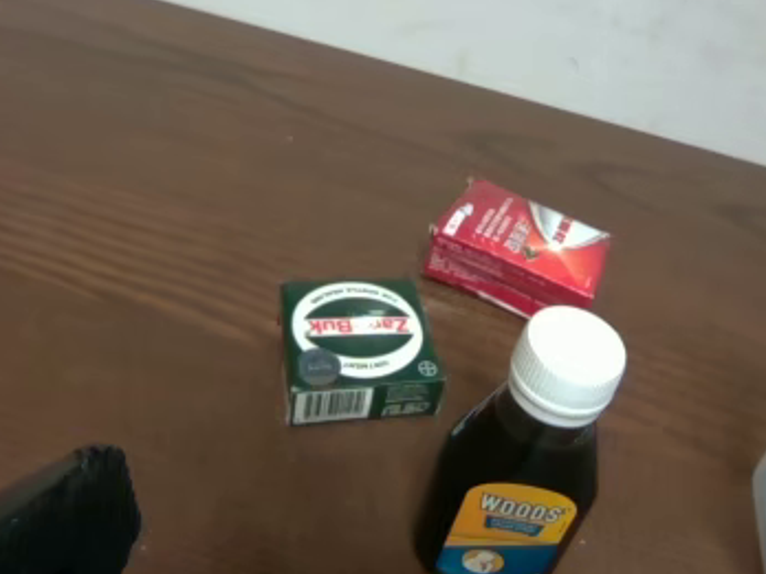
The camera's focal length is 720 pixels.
Measure the width of the dark green Zam-Buk box from the image. Reply in plain English.
Side to side, the width of the dark green Zam-Buk box is about 60 millimeters.
will need to grip the white cap, how wide is it
Reply in plain English.
Side to side, the width of the white cap is about 28 millimeters.
Which has the larger depth value, the dark green Zam-Buk box or the white cap? Reply in plain English.
Of the dark green Zam-Buk box and the white cap, the one sitting further away is the dark green Zam-Buk box.
